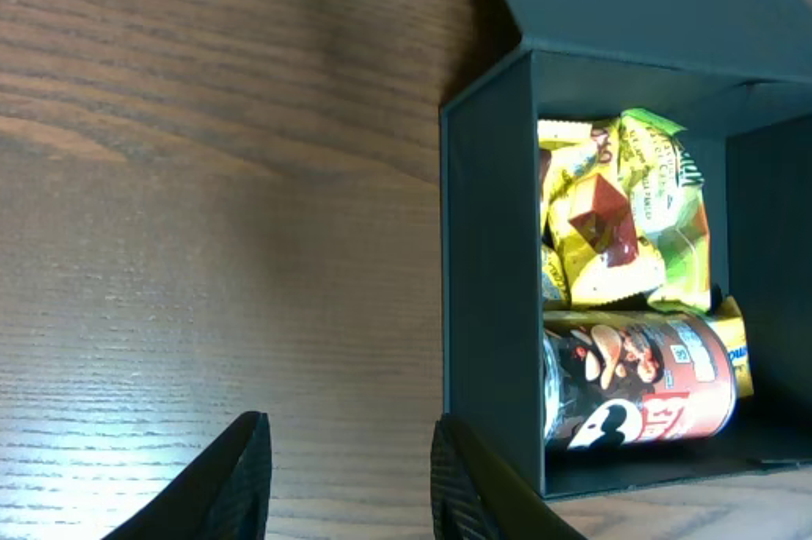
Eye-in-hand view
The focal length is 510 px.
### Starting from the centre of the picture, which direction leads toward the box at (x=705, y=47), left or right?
right

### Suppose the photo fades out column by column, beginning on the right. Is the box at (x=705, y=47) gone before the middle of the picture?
yes

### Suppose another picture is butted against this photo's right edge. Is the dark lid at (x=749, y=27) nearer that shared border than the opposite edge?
yes

